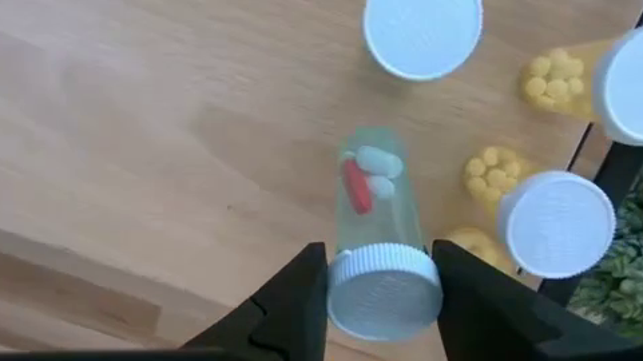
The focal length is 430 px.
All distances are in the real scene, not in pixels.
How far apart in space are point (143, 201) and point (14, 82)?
0.065 meters

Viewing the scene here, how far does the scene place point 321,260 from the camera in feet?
0.305

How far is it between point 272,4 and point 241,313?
0.388ft

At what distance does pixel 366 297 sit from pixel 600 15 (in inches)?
5.07

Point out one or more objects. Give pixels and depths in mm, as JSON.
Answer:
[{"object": "pale green bottle", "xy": [377, 230], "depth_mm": 101}, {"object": "white-capped bottle", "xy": [423, 16], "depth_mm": 93}]

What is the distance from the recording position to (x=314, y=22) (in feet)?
0.504

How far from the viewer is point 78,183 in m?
0.178

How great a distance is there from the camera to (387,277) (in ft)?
0.290

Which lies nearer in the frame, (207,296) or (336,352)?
(207,296)

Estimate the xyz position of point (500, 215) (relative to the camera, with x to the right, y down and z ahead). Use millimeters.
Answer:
(45, 9, 106)

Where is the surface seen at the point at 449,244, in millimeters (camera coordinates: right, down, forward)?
(31, 15, 102)

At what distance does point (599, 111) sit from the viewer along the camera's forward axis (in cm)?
9.6

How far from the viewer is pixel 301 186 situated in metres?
0.169

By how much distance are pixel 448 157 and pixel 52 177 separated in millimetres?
156

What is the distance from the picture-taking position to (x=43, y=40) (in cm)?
16.4

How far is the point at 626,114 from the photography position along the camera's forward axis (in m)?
0.093

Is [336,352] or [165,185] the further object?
[336,352]

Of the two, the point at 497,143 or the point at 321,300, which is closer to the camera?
the point at 321,300
